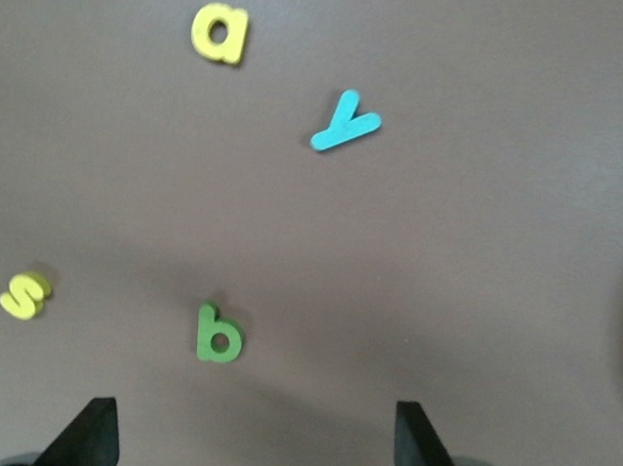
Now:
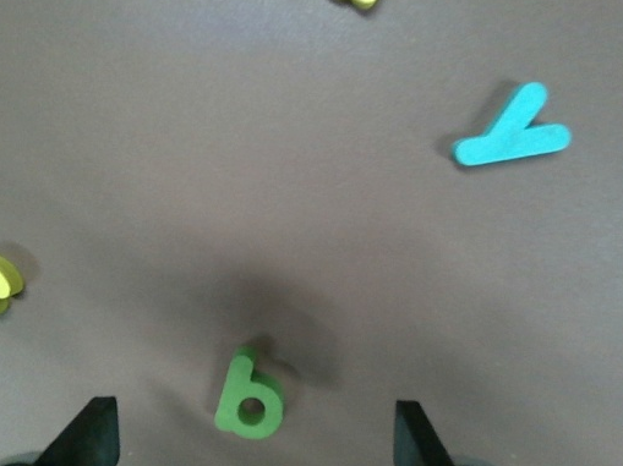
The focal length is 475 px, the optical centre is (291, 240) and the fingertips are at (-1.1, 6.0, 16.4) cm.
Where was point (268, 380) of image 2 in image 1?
[227, 319]
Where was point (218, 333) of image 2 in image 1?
[188, 294]
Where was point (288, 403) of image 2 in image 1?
[244, 332]
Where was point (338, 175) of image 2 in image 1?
[242, 173]
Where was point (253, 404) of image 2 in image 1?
[220, 338]
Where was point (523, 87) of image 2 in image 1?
[343, 93]
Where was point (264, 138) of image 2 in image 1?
[190, 159]
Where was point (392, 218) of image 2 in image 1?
[284, 194]
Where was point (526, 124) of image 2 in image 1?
[351, 116]
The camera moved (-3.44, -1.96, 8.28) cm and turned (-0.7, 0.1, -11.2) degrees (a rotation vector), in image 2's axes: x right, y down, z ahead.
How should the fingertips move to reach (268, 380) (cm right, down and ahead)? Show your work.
Same point in image 1: (227, 319)
Lens distortion: small
Without the rotation = (227, 319) rotated by (0.7, -0.1, 11.2) degrees = (213, 299)
Disparity in y = 299 - 380 = -81 px
Pixels from centre = 299 - 240 = 59 px
Depth = (focal length * move down - pixels from centre * move ahead) / disparity = (475 * (-1.96) - 59 * 8.28) / (-81) = (-931 - 488.52) / (-81) = -1419.52 / (-81) = 17.5 cm
Right of the camera = (x - centre x) * depth / focal length = (268 - 291) * 17.5 / 475 = -0.8 cm
Down from the camera = (y - centre y) * depth / focal length = (380 - 240) * 17.5 / 475 = 5.2 cm
Offset = (right, down, depth) - fingertips = (-0.8, 5.2, 17.5) - (-1.1, 6.0, 16.4) = (0.3, -0.8, 1.1) cm
Is that point where the fingertips would close? maybe
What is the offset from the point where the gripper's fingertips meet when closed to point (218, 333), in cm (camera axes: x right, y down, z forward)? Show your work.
Same point in image 1: (188, 294)
Lens distortion: small
Without the rotation = (188, 294) rotated by (0.7, -0.1, 11.2) degrees = (179, 267)
Disparity in y = 267 - 333 = -66 px
Pixels from centre = 267 - 240 = 27 px
Depth = (focal length * move down - pixels from centre * move ahead) / disparity = (475 * (-1.96) - 27 * 8.28) / (-66) = (-931 - 223.56) / (-66) = -1154.56 / (-66) = 17.5 cm
Right of the camera = (x - centre x) * depth / focal length = (218 - 291) * 17.5 / 475 = -2.7 cm
Down from the camera = (y - centre y) * depth / focal length = (333 - 240) * 17.5 / 475 = 3.4 cm
Offset = (right, down, depth) - fingertips = (-2.7, 3.4, 17.5) - (-1.1, 6.0, 16.4) = (-1.6, -2.6, 1.1) cm
Is that point where the fingertips would close? no
